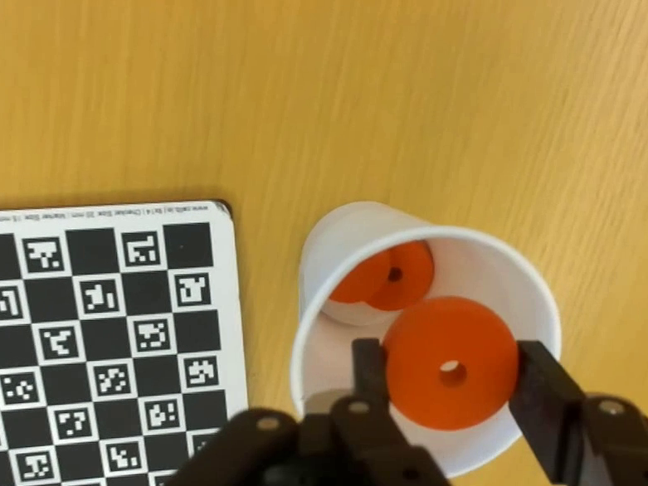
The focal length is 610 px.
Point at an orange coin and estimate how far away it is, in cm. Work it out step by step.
Location: (436, 324)
Edges: (446, 297), (459, 430)
Size in the image = √((459 - 446)² + (430 - 297)²) = 134 px
Real size ≈ 3.7 cm
Depth = focal length × real size / size in the image = 610 × 3.7 / 134 = 16.8 cm
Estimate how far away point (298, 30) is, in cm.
25.0
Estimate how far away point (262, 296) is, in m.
0.288
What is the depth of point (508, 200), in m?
0.292
